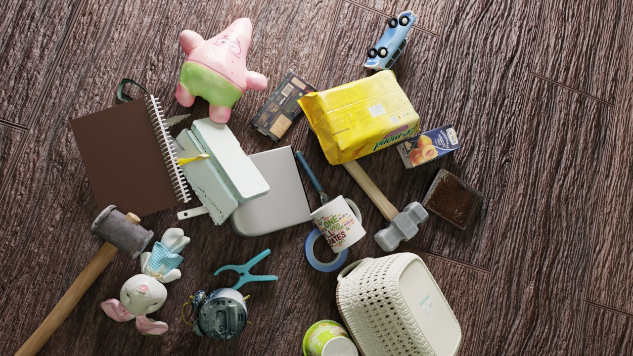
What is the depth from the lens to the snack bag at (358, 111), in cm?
94.5
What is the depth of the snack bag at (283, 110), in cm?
96.0
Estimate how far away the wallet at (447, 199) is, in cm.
100.9
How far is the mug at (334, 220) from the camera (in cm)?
91.3
